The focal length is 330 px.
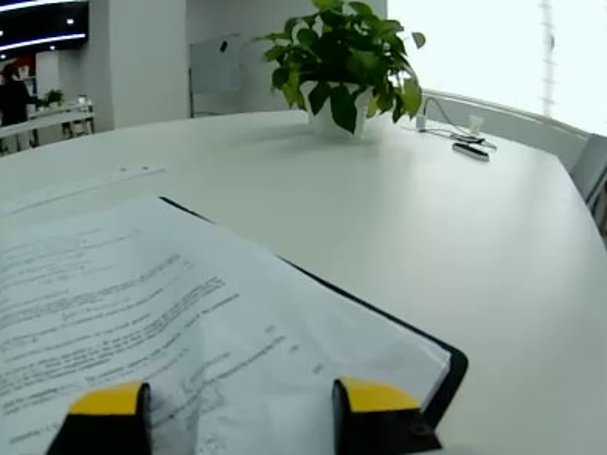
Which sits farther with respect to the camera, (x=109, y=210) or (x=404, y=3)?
(x=404, y=3)

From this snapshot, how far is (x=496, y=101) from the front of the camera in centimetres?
177.9

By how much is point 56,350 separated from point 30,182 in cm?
43.2

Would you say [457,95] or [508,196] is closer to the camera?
[508,196]

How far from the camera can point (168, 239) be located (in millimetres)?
222

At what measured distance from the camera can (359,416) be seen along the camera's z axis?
0.078 m

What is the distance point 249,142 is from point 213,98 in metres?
3.081

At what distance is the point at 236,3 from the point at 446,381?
3702 mm

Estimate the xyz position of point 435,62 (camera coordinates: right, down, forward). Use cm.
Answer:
(97.3, -113.3, 195.7)

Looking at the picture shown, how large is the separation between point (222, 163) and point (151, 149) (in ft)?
0.681

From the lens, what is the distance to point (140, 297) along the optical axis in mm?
158

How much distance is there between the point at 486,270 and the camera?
0.774 feet

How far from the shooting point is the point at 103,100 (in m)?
2.249

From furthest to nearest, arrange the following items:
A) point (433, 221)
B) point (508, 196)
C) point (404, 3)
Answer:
point (404, 3)
point (508, 196)
point (433, 221)

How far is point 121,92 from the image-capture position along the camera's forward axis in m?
2.191

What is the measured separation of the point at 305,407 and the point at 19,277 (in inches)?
7.81

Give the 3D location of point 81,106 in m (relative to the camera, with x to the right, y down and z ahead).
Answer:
(-3.340, -1.949, 3.950)

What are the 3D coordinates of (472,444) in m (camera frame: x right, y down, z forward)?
(0.078, 0.089, 0.103)

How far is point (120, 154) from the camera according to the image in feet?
1.734

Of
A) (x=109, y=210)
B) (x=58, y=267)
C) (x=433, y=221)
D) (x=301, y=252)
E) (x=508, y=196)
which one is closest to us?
(x=58, y=267)

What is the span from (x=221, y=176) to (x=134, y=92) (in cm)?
249.6

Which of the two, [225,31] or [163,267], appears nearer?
[163,267]

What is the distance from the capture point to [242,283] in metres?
0.179
